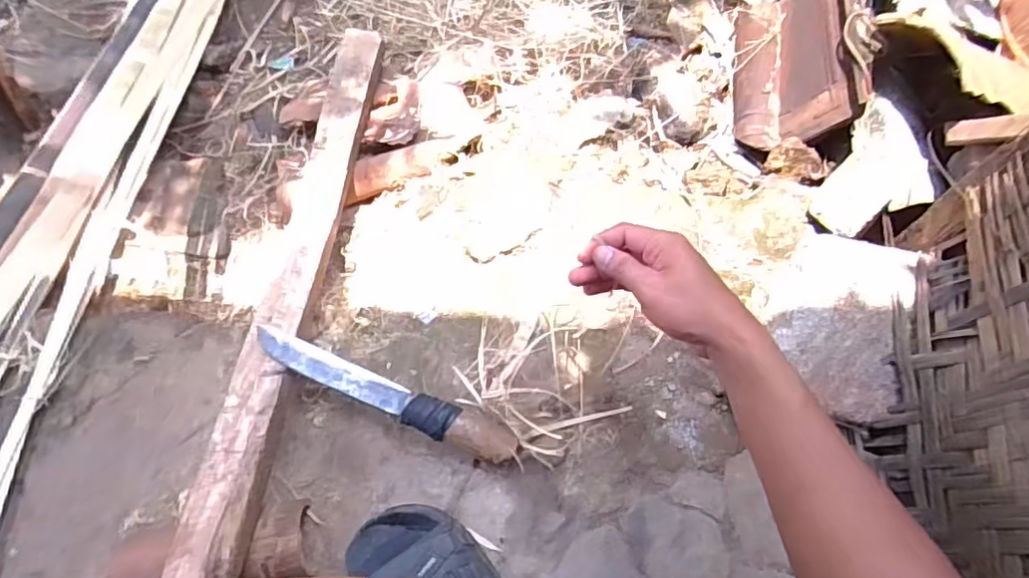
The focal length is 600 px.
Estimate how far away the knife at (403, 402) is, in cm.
65.9
